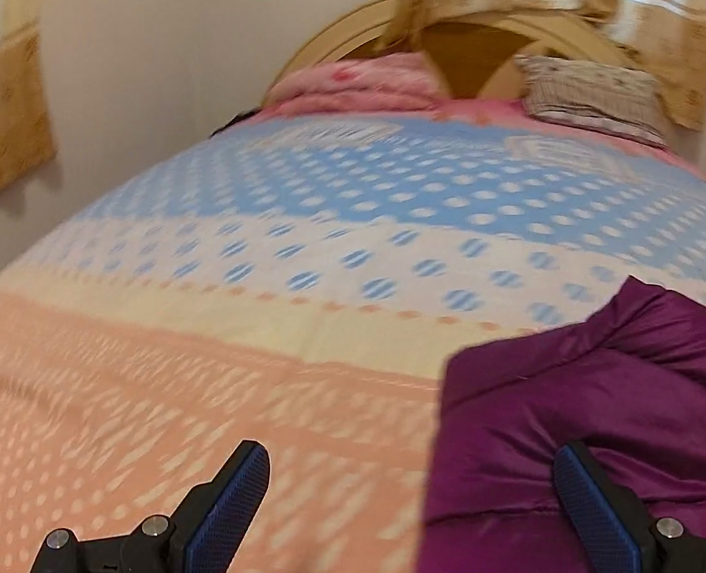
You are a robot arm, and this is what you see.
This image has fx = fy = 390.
measured depth of the checked pillow located at (596, 91): 108.4 cm
nearest pick (the point at (409, 207), the pink pillow located at (356, 82)): the point at (409, 207)
closest to lens, the point at (193, 412) or the point at (603, 74): the point at (193, 412)
farthest of the point at (646, 48) and the point at (191, 36): the point at (191, 36)
